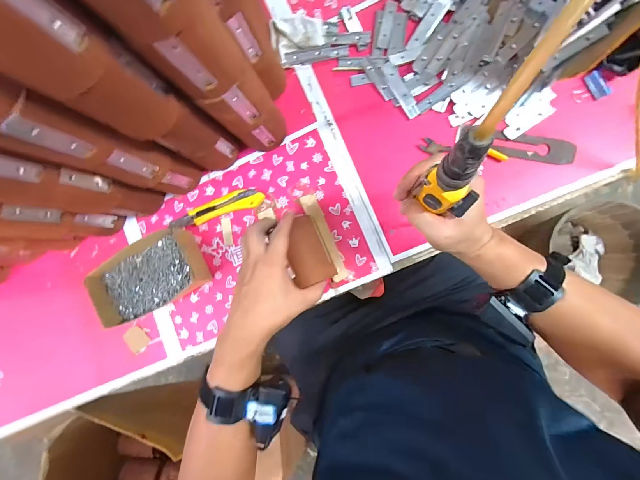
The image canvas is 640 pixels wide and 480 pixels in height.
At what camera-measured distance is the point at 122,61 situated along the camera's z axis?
0.852 feet

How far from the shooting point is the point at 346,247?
0.50 m

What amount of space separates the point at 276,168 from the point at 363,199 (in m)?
0.16

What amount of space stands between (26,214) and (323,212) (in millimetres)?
401

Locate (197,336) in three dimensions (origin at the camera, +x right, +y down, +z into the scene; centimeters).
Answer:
(-21.1, 16.6, 53.0)

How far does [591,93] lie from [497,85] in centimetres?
13.4

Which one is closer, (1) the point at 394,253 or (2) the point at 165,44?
(2) the point at 165,44

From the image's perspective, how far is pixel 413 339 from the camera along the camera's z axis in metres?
0.42

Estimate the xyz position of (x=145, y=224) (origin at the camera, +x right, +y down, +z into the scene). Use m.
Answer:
(-0.316, -0.029, 0.556)

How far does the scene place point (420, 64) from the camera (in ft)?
1.57

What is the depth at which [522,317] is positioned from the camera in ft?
1.10

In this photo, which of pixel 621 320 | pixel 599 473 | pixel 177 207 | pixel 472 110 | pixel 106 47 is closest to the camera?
pixel 599 473

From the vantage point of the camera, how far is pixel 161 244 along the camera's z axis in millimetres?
525

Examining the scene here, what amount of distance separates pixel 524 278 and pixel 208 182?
49.4 centimetres

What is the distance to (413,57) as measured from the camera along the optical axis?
477mm

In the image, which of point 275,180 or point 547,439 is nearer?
point 547,439

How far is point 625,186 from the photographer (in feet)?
3.17

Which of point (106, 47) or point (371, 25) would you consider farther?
point (371, 25)

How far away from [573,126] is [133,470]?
48.67 inches

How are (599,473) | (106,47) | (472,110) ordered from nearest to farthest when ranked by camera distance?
1. (599,473)
2. (106,47)
3. (472,110)

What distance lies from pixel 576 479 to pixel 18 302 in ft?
3.60

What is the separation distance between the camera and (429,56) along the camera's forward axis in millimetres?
474

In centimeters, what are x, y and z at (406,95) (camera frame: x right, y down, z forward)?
(14.1, -23.4, 48.3)
